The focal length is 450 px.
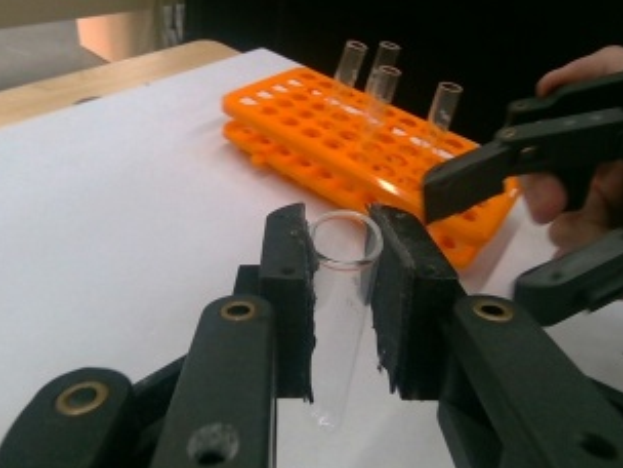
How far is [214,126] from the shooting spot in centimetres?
43.3

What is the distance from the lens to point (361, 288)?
97 mm

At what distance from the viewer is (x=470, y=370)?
6.7cm

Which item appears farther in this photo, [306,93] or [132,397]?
[306,93]

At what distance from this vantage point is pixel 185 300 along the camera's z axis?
0.896 feet

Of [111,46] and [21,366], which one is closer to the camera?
[21,366]

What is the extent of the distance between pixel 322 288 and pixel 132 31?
6.651ft

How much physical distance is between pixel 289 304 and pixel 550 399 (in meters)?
0.04

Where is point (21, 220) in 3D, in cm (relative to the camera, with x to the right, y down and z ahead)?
(-20.0, -0.9, 29.6)

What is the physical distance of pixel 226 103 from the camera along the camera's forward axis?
14.81 inches

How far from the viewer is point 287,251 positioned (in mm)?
88

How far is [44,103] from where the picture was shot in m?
0.45

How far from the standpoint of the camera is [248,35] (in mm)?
1407

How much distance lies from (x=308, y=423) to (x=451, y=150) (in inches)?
9.99

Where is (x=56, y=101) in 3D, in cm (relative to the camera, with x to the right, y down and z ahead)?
(-26.7, -13.9, 45.3)

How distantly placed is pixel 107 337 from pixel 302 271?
0.20 metres

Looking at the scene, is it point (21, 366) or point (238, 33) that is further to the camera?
point (238, 33)

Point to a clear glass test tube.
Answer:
[341,298]
